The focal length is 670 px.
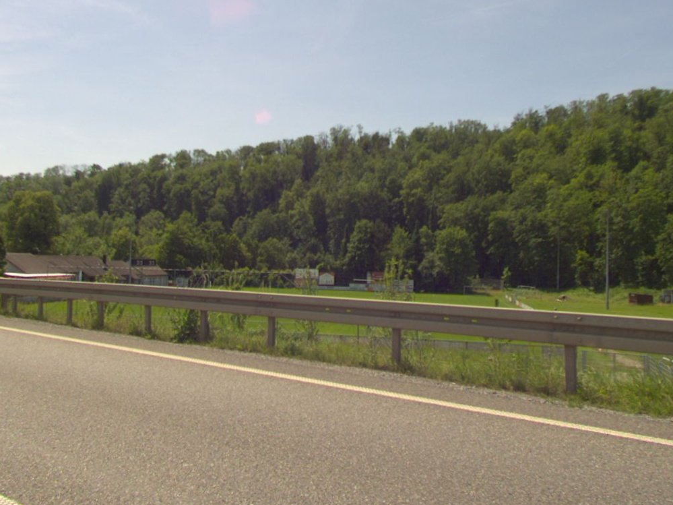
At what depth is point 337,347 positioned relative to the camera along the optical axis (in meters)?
53.7

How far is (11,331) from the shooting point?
1079 cm

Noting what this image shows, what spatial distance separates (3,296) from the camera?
43.3 feet

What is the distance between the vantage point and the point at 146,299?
34.8 ft

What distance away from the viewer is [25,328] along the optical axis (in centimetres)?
1124

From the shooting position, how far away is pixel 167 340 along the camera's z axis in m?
55.2
